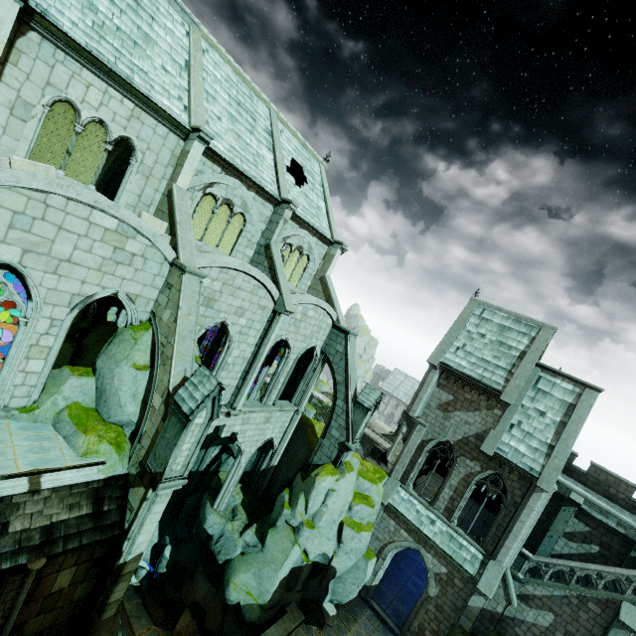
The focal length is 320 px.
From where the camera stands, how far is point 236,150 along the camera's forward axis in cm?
1614

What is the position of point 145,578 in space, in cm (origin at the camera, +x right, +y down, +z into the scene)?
(-1261, 1909, 2327)

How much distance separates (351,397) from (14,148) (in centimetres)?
1825

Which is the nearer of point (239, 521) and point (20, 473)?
point (20, 473)

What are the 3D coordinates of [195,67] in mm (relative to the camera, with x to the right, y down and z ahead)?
(-5774, -11805, 14961)

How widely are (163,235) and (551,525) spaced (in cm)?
2653

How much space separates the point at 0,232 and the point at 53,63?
6077 millimetres

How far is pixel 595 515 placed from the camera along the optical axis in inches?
724

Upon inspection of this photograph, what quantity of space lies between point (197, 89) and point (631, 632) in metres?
32.4

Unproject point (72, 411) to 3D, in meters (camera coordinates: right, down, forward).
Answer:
(-8.13, 3.10, 10.51)

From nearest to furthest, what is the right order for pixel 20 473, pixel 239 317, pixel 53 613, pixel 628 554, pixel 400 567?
pixel 20 473 → pixel 53 613 → pixel 239 317 → pixel 628 554 → pixel 400 567

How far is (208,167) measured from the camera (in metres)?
14.9

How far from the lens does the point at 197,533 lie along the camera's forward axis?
830 inches

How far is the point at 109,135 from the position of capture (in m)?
11.8

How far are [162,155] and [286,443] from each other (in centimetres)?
1814

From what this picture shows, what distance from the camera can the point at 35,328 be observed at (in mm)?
9609

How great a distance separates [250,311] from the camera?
1570 cm

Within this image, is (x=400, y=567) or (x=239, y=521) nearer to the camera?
(x=239, y=521)

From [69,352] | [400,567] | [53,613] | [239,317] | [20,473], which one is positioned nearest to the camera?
[20,473]

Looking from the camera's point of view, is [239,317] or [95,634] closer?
[95,634]

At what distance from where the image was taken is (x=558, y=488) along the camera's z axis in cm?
1955

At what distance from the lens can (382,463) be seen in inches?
1032

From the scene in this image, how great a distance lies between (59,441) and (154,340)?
4103 millimetres
